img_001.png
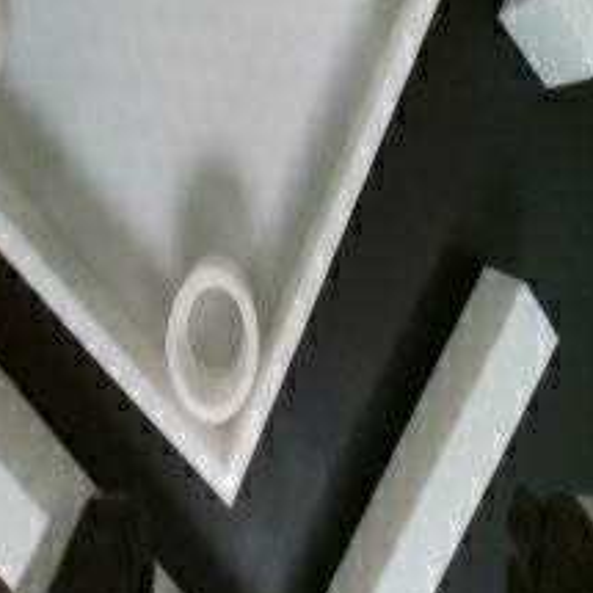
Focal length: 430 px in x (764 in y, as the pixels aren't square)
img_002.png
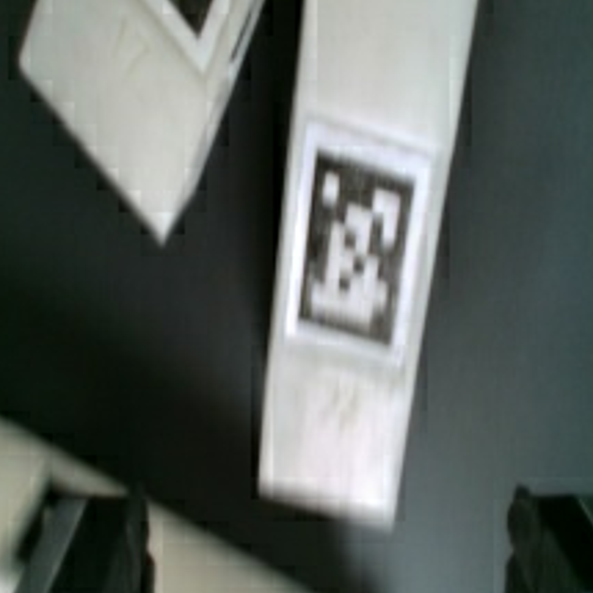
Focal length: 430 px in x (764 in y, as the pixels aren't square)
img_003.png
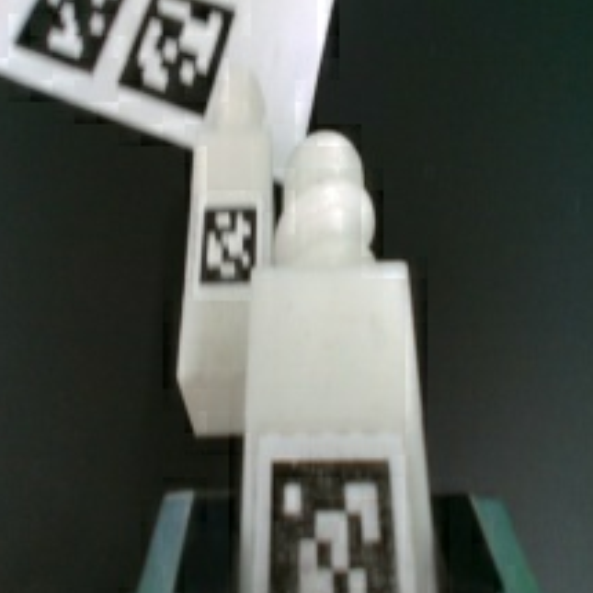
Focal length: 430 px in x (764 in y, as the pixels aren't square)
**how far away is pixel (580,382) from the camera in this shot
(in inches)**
6.7in.

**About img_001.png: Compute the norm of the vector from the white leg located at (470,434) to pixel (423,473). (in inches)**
0.8in.

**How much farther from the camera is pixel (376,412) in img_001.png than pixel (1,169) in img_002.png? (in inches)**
3.5in.

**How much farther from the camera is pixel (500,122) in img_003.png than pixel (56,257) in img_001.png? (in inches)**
2.0in.

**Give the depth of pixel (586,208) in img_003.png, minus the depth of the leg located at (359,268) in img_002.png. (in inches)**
4.3in.

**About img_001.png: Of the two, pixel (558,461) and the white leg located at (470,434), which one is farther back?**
Pixel (558,461).

